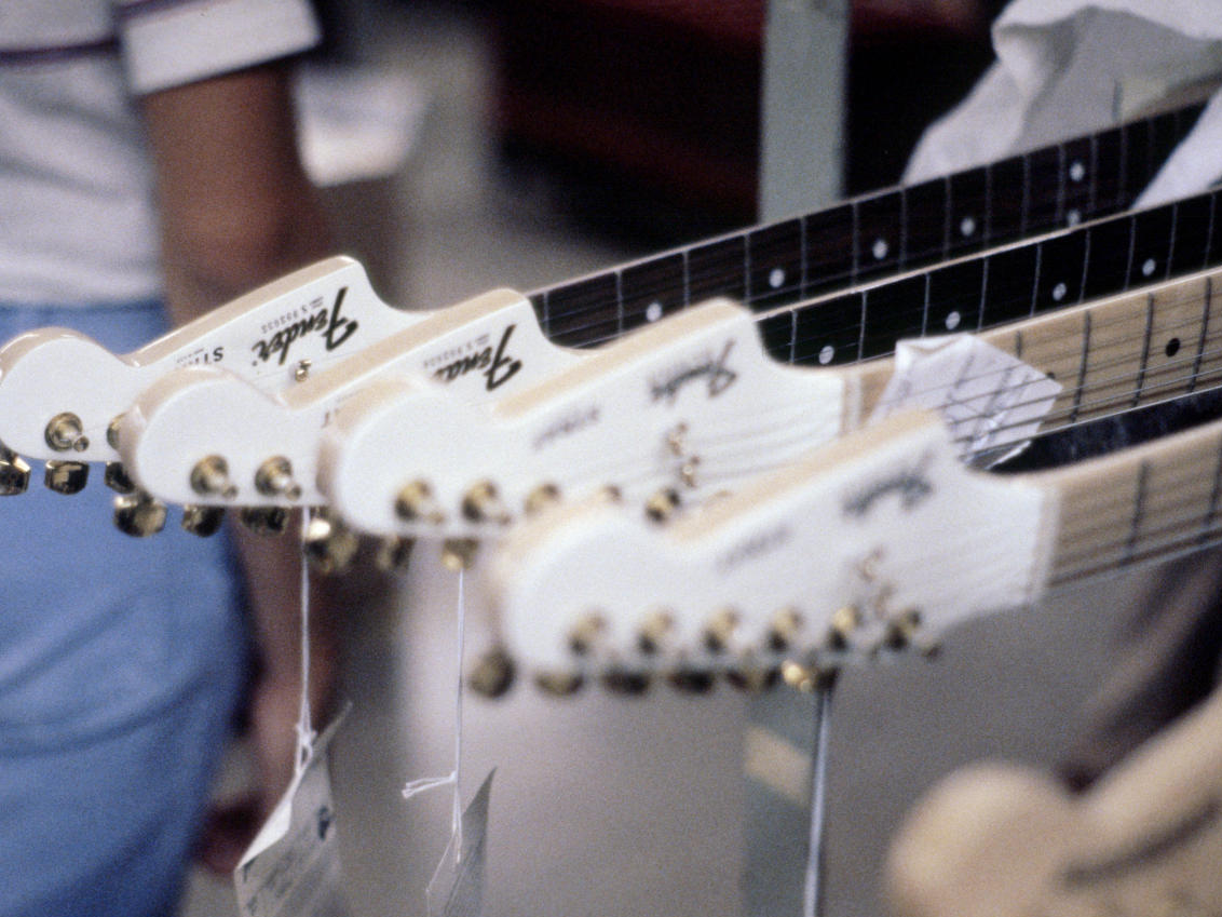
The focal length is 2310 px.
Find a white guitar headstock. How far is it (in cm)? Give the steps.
Pixel: (773, 564)
Opposite edges: (491, 617), (1045, 515)
Size in the image = sqrt((1045 - 491)^2 + (617 - 515)^2) = 563 px
True size ≈ 17.6 cm
Depth = focal length * true size / size in the image = 2310 * 17.6 / 563 = 72.2 cm
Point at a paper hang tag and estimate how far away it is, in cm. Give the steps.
Pixel: (969, 391)
Opposite edges: (895, 369), (1047, 412)
Size in the image = sqrt((1047 - 895)^2 + (412 - 369)^2) = 158 px
True size ≈ 5.6 cm
Depth = focal length * true size / size in the image = 2310 * 5.6 / 158 = 81.9 cm
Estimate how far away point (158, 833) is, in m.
1.258
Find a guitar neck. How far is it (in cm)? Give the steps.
Pixel: (872, 232)
Opposite edges: (542, 324), (1193, 125)
Size in the image = sqrt((1193 - 542)^2 + (324 - 125)^2) = 681 px
True size ≈ 28.9 cm
Depth = focal length * true size / size in the image = 2310 * 28.9 / 681 = 98.0 cm
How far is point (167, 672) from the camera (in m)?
1.220
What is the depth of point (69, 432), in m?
0.805
